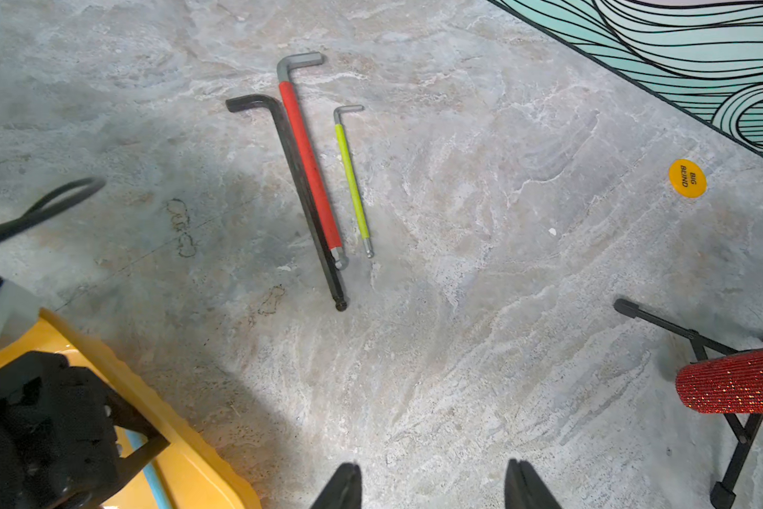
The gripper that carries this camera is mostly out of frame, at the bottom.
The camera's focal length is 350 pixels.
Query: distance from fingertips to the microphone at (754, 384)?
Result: 276 mm
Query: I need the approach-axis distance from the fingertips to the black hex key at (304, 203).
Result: 263 mm
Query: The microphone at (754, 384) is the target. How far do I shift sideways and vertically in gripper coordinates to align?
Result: Right by 229 mm; down by 82 mm
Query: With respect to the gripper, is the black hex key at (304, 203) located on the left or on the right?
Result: Left
